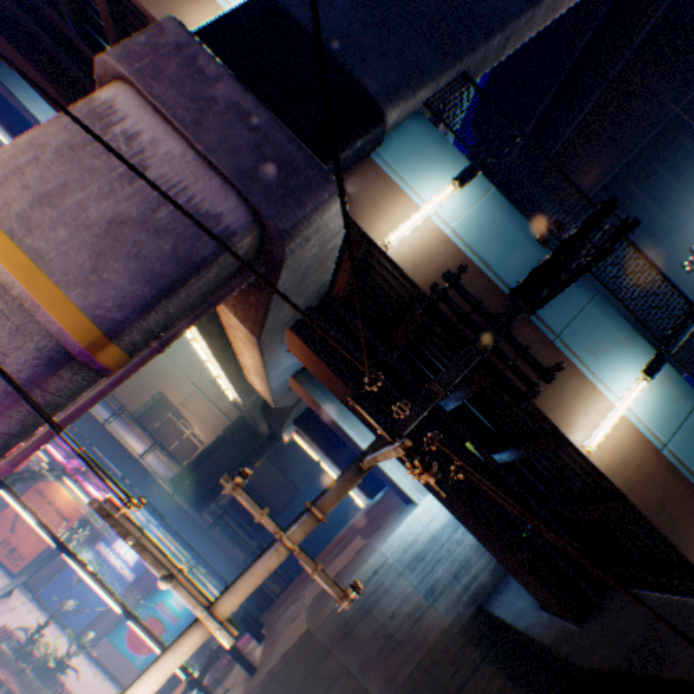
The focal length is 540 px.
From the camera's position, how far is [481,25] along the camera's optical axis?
33.4 ft

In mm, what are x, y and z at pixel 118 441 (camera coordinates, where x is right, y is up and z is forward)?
(-11156, -4799, 28387)

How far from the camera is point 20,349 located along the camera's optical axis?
7.92 metres

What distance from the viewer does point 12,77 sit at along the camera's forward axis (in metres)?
19.7

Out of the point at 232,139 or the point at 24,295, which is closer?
the point at 24,295

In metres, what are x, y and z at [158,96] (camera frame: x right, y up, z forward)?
(-2.82, 3.85, 8.95)

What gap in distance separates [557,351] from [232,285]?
5772 mm

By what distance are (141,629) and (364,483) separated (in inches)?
602

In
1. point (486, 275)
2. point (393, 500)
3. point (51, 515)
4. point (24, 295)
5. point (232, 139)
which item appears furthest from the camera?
point (51, 515)

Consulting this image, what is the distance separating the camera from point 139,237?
841cm

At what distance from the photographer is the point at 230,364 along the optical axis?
56.3ft

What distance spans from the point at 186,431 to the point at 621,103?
4155 cm

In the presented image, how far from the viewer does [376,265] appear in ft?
35.5

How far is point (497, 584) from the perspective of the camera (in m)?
16.5

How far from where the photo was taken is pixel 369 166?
9.94 metres

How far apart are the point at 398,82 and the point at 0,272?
6.86 meters

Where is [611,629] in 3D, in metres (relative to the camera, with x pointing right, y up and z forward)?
(5.57, -5.96, 10.40)

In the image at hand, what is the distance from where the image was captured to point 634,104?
19.8 m

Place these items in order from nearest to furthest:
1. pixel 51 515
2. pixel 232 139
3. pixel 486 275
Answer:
pixel 232 139
pixel 486 275
pixel 51 515

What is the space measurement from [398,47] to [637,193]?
18.8 meters

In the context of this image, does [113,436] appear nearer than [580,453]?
No

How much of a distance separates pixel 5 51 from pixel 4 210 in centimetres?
916

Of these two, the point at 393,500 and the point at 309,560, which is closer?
the point at 309,560
